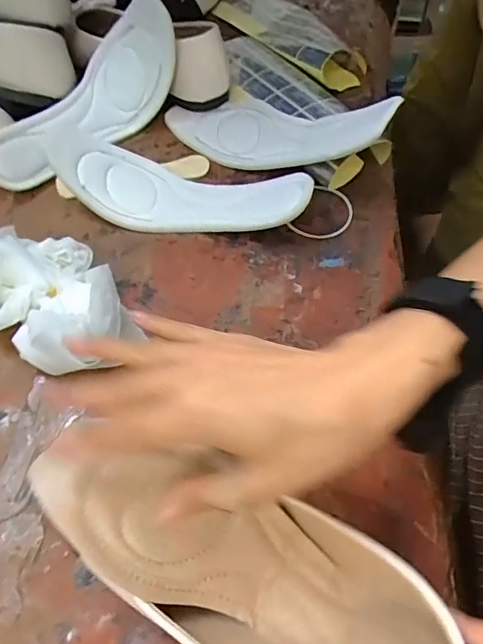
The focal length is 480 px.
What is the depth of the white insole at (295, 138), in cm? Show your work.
Edges: (164, 119), (393, 116)
Physical size ~ 21.8 cm
Apparent size = sqrt((393 - 164)**2 + (119 - 116)**2) = 229 px
Distance from the camera = focal length * physical size / apparent size = 480 * 21.8 / 229 = 45.7 cm
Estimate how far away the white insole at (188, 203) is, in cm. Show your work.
Edges: (44, 148), (310, 202)
Physical size ~ 23.8 cm
Apparent size = sqrt((310 - 44)**2 + (202 - 148)**2) = 271 px
Distance from the camera = focal length * physical size / apparent size = 480 * 23.8 / 271 = 42.2 cm
